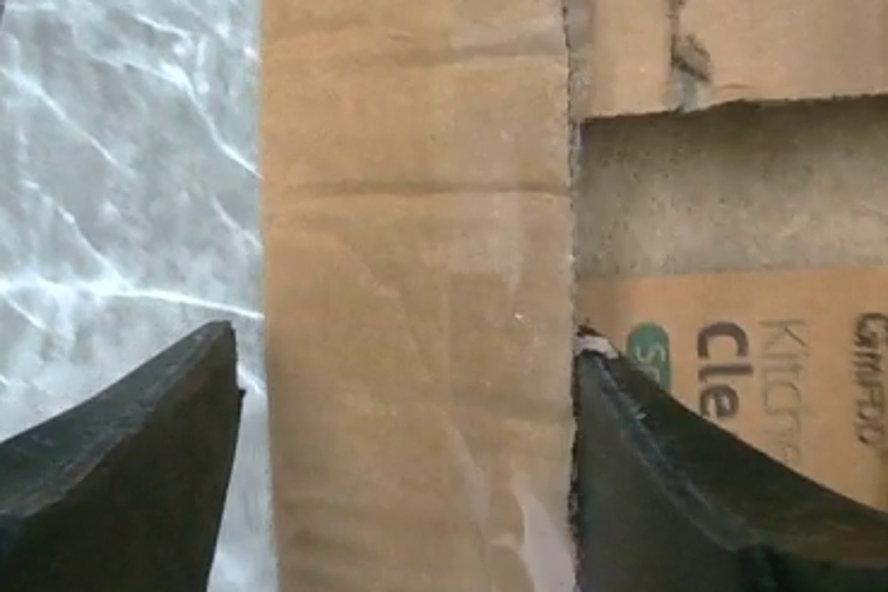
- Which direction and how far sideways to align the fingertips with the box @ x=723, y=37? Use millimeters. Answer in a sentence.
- I need to move sideways to line up with the box @ x=723, y=37, and the move is 48 millimeters to the right.
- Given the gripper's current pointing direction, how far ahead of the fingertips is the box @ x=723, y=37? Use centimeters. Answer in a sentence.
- The remaining forward travel before the fingers are even with the box @ x=723, y=37 is 2.8 centimeters.
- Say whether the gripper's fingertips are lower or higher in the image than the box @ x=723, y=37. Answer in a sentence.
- In the image, the gripper's fingertips appear lower than the box @ x=723, y=37.
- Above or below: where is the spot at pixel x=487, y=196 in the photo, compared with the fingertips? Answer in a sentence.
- The spot at pixel x=487, y=196 appears above the fingertips in the photo.
